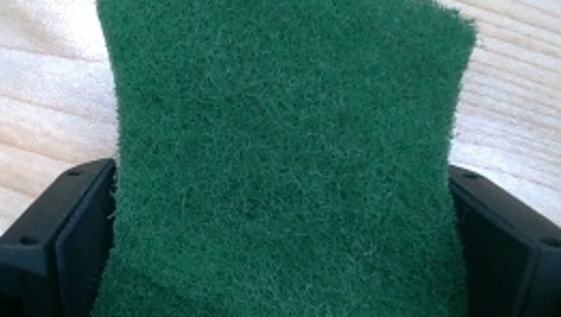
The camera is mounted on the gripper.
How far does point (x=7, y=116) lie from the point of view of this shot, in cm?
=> 10.7 cm, roughly.
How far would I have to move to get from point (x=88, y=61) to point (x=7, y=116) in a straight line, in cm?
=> The distance is about 2.4 cm.
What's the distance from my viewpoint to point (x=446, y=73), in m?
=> Somewhere near 0.087 m.
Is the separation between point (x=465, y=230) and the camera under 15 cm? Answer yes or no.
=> Yes
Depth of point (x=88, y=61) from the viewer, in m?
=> Roughly 0.113 m.
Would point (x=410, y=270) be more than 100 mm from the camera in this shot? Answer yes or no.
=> No
